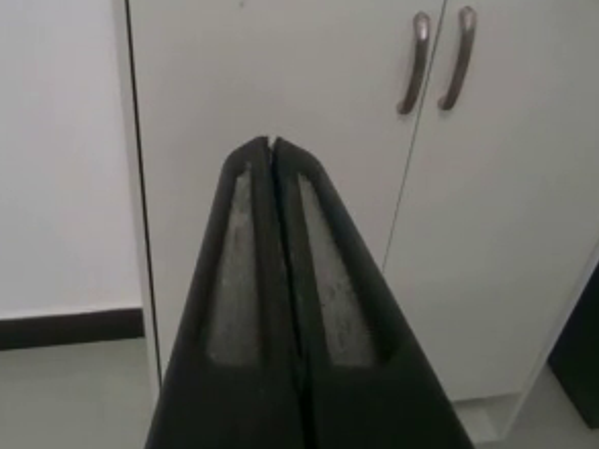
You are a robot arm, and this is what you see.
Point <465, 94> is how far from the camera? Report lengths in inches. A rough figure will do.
21 inches
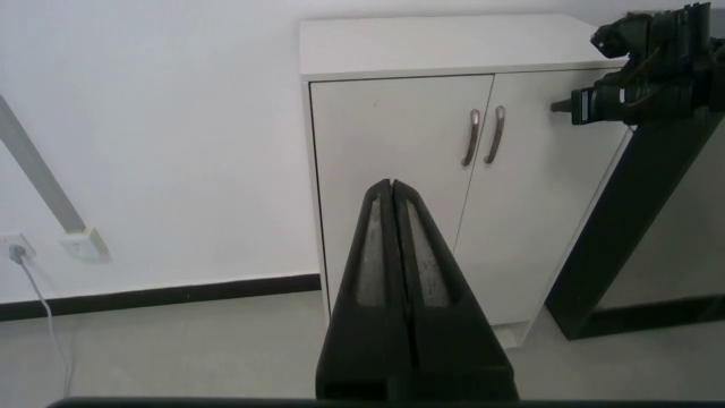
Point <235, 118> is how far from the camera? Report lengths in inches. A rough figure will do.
27 inches
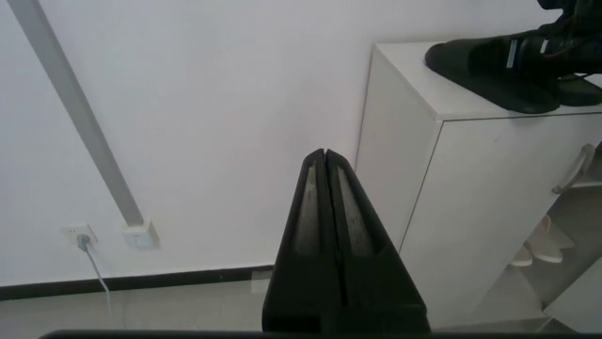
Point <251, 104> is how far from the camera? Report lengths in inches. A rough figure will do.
22 inches
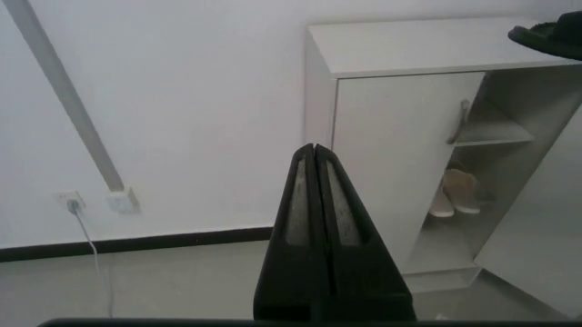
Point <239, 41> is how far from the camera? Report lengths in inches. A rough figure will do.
24 inches
